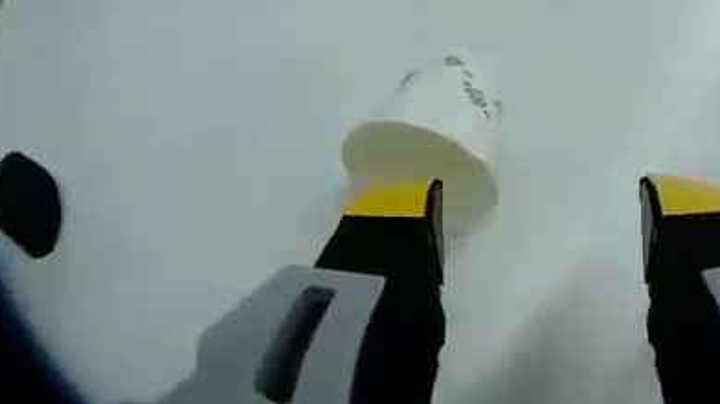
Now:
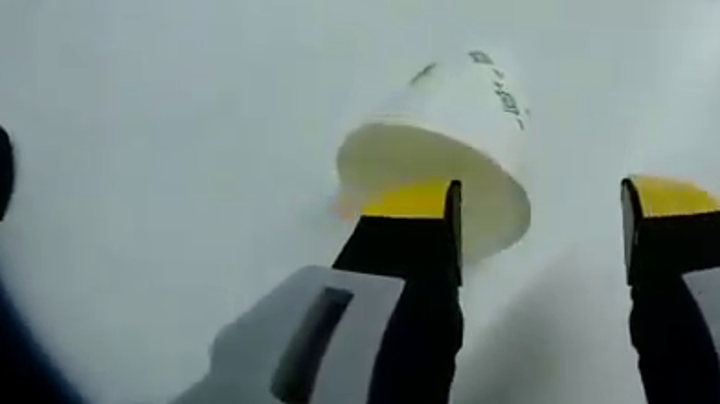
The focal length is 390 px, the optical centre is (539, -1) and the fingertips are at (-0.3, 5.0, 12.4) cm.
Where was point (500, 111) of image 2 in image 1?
[468, 105]
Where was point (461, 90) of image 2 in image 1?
[435, 92]
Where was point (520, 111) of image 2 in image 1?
[488, 103]
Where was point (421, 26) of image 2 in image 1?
[408, 36]
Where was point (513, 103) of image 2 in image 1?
[480, 97]
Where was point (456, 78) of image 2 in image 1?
[431, 81]
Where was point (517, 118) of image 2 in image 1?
[484, 109]
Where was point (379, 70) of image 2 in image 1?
[368, 81]
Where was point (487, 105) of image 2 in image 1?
[458, 101]
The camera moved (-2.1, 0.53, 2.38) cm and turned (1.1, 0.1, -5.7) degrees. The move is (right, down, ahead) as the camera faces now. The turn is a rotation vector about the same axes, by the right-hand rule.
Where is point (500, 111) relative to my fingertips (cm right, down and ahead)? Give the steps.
Match in image 1: (468, 105)
Lens distortion: small
With the camera's turn undone = (468, 105) rotated by (-1.1, -0.1, 5.7) degrees = (456, 105)
Parallax in x = 456 - 500 = -44 px
Pixels from centre = 456 - 539 = -83 px
Depth = (focal length × move right - pixels from centre × move ahead) / parallax = (390 × (-2.1) - (-83) × 2.38) / (-44) = (-819 - (-197.54)) / (-44) = -621.46 / (-44) = 14.1 cm
Right of the camera ≈ -1.5 cm
Down from the camera ≈ 4.2 cm
From the fingertips = (right, down, depth) - fingertips = (-1.5, 4.2, 14.1) - (-0.3, 5.0, 12.4) = (-1.2, -0.8, 1.7) cm
Between the fingers? no
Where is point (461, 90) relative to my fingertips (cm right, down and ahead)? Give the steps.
Match in image 1: (435, 92)
Lens distortion: too large to triangulate
Estimated depth ≈ 13.8 cm
Right of the camera ≈ -2.8 cm
Down from the camera ≈ 3.4 cm
From the fingertips = (right, down, depth) - fingertips = (-2.8, 3.4, 13.8) - (-0.3, 5.0, 12.4) = (-2.5, -1.6, 1.4) cm
Between the fingers? maybe
